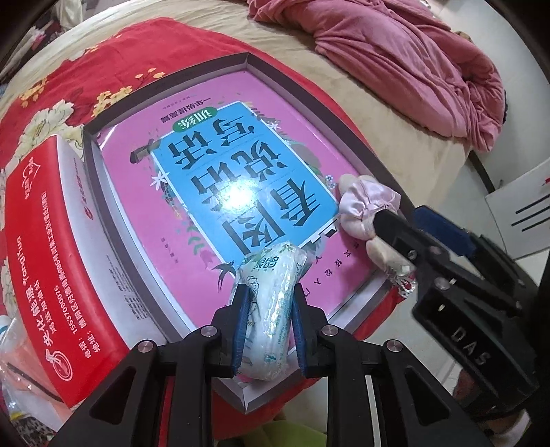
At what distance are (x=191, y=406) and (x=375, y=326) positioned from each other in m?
0.195

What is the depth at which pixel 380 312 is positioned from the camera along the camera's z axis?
0.182m

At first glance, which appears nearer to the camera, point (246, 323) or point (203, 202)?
point (246, 323)

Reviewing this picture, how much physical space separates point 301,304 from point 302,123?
194 mm

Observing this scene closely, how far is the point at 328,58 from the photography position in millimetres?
285

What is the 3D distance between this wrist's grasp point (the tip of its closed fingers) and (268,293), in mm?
27

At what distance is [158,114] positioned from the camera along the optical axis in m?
0.181

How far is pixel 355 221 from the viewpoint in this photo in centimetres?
16.0

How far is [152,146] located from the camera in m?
0.172

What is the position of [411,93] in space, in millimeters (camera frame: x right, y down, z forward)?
(232, -235, 234)

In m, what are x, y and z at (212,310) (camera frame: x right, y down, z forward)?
(-0.044, 0.056, 0.148)

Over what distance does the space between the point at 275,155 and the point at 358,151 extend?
0.085 meters

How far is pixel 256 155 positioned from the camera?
18.8 centimetres

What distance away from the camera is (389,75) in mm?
229

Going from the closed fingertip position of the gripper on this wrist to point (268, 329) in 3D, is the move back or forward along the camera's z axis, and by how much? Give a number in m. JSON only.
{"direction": "back", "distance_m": 0.033}

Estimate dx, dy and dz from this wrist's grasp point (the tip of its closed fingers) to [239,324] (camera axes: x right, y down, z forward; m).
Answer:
(-0.013, 0.004, -0.045)

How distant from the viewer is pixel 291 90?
0.665 ft

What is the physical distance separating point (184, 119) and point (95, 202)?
125mm

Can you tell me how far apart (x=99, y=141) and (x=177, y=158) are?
104 millimetres

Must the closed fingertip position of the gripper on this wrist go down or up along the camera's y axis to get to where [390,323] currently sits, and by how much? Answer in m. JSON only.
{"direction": "down", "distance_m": 0.294}

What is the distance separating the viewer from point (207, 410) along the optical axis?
46 mm

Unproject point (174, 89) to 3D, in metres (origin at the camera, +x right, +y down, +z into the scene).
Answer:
(-0.114, -0.172, 0.188)

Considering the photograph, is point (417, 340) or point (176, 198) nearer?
point (176, 198)

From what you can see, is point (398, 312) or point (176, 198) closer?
point (176, 198)

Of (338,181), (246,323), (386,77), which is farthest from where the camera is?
(386,77)

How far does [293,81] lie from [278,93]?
0.098ft

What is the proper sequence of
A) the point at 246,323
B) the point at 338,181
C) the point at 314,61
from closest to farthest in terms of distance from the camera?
the point at 246,323 < the point at 338,181 < the point at 314,61
